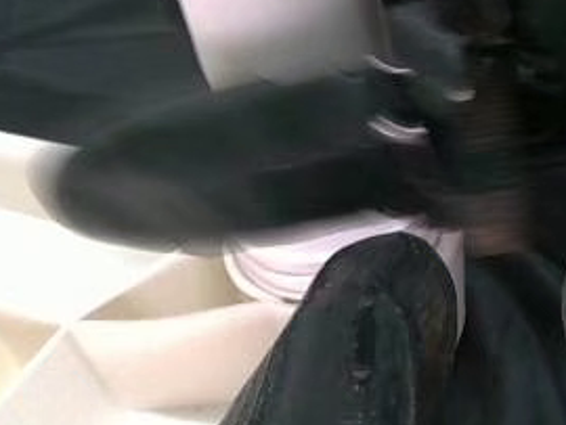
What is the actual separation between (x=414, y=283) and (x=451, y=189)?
0.052 meters

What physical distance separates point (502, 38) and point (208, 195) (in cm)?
5.5

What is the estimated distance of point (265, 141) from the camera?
0.142 m

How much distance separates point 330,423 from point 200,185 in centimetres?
8.7

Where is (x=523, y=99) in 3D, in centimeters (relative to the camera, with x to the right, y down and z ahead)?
(3.8, -1.8, 13.1)

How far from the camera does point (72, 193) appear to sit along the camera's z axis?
163 millimetres

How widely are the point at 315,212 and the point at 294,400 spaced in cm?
8.0

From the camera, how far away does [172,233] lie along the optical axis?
0.156m

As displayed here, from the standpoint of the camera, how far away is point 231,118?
14.6cm

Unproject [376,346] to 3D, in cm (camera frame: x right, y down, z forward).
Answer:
(0.8, 1.2, 7.3)

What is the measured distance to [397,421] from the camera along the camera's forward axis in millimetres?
66

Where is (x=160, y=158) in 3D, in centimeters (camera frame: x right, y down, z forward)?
(-2.0, -0.9, 15.0)

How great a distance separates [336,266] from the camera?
0.295 feet

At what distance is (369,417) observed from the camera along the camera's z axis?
65mm

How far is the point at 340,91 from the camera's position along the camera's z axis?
0.455 ft

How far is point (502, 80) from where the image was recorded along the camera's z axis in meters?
0.129
